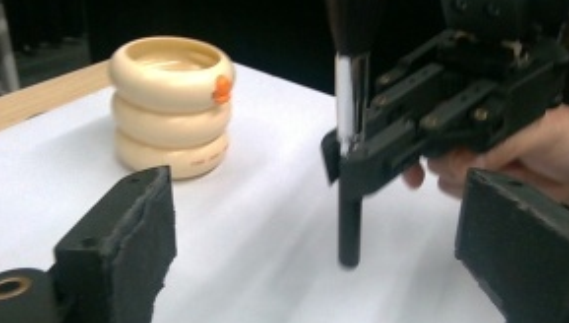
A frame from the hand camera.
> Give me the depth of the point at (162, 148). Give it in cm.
35.3 centimetres
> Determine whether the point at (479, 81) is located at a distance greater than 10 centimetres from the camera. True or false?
True
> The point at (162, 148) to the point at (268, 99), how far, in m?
0.210 metres
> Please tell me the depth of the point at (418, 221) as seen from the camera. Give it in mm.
380 millimetres
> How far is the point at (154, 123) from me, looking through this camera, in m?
0.338 metres
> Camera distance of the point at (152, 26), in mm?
1333 millimetres
